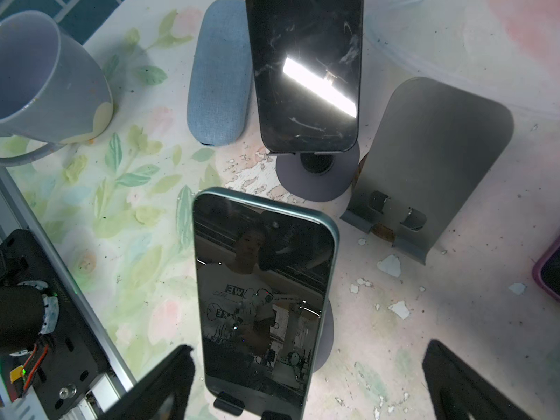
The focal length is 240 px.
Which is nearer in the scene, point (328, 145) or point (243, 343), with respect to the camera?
point (243, 343)

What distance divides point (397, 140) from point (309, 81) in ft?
0.218

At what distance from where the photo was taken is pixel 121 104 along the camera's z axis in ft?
1.080

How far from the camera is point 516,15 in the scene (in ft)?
0.717

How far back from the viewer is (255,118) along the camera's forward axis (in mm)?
271

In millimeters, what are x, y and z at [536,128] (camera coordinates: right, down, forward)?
(232, -69, 192)

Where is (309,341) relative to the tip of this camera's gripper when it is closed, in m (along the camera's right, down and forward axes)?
(0.006, 0.008, 0.025)

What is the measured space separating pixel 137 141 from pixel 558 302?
44.1 centimetres

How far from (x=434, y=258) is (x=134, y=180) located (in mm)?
329

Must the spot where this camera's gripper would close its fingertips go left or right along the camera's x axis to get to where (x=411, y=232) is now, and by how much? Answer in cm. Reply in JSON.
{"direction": "right", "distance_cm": 8.8}

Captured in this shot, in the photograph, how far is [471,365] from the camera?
0.168m

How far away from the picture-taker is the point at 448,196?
0.142 m

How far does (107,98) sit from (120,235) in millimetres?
150

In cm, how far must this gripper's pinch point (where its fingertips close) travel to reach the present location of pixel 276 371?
5.0

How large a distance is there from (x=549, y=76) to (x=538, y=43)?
34 mm

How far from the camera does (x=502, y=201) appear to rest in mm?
187

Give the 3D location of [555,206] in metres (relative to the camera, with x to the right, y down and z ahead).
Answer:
(0.233, -0.004, 0.175)

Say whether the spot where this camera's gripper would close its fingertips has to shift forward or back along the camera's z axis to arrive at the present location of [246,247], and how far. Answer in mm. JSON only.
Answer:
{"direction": "forward", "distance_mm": 20}

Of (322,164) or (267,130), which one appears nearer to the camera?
(267,130)

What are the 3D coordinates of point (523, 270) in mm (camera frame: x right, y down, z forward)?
(201, 46, 172)

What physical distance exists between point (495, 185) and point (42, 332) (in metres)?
0.454

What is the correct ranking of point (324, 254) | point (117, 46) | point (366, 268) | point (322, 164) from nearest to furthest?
point (324, 254) → point (366, 268) → point (322, 164) → point (117, 46)

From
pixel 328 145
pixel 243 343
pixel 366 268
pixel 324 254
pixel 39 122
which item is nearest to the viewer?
pixel 324 254

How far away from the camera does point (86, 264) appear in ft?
0.955

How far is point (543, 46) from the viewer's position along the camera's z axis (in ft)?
0.674

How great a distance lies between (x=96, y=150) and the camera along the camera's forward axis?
32.3 cm

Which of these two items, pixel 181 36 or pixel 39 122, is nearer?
pixel 39 122
